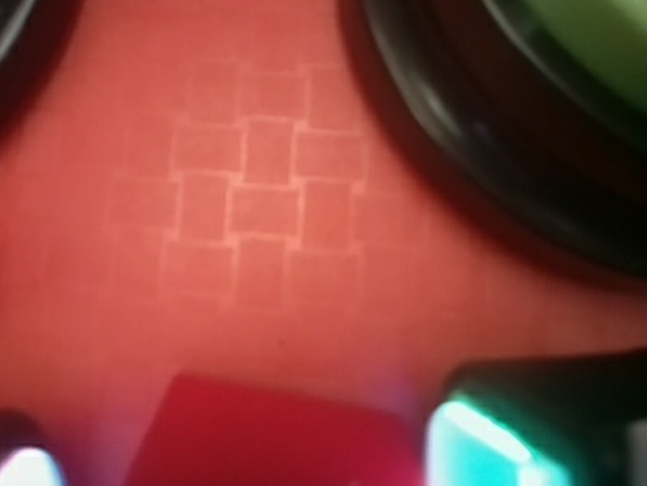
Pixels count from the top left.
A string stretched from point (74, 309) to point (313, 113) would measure 4.0 centimetres.
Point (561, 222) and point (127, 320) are 5.3 centimetres apart.
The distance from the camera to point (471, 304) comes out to 7.1 centimetres.
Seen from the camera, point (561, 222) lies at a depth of 6.5 centimetres.
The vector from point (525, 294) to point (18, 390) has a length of 6.5 centimetres.
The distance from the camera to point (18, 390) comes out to 6.1 centimetres.
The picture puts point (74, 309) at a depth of 6.3 centimetres.
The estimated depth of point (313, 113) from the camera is 7.2 centimetres.
